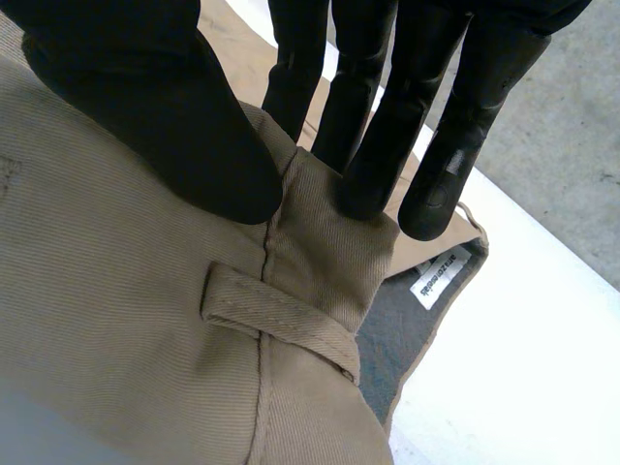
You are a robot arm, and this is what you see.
In the real scene, point (489,205) and point (599,163) are separated by one hundred eighty-four millimetres, point to point.
In the real scene, point (528,232) and point (535,173) are separated by one hundred twenty-one millimetres, point to point.
In the real scene, point (612,273) and point (603,164) are separated by one hundred seventy millimetres, point to point.
Point (528,232) lies at roughly five hundred fifteen millimetres from the camera.
